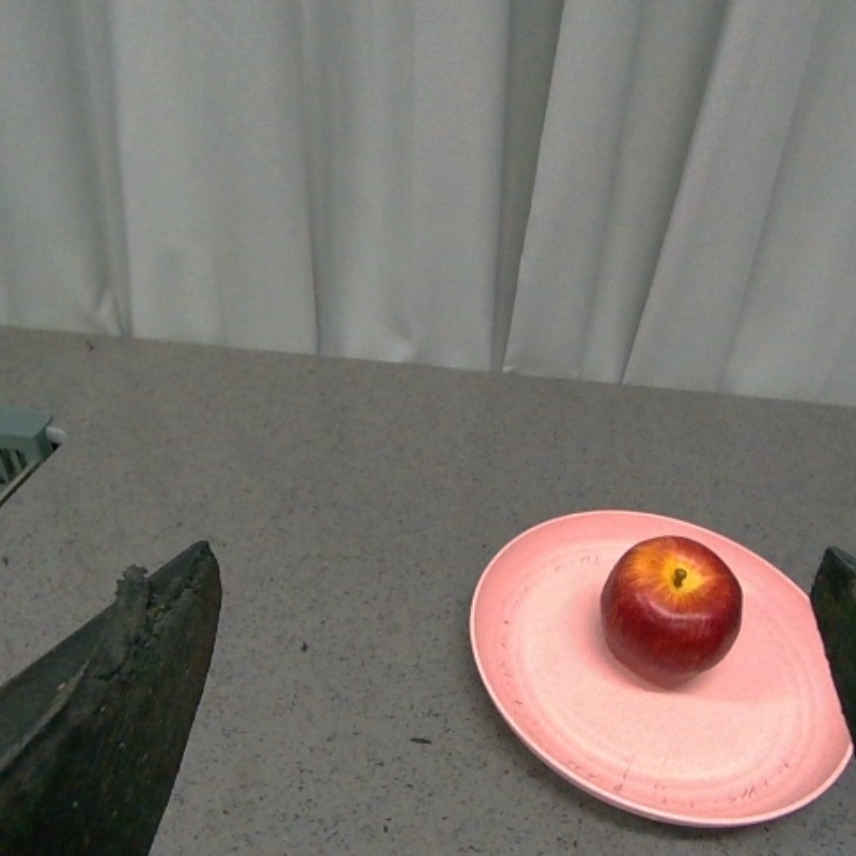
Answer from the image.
- If you stood behind the camera looking the way it points, which hand would be on the side of the apple: right or left?
- right
- Suppose someone pokes the apple so it slides right in the picture; does it go toward the centre or away from the centre of the frame?
- away from the centre
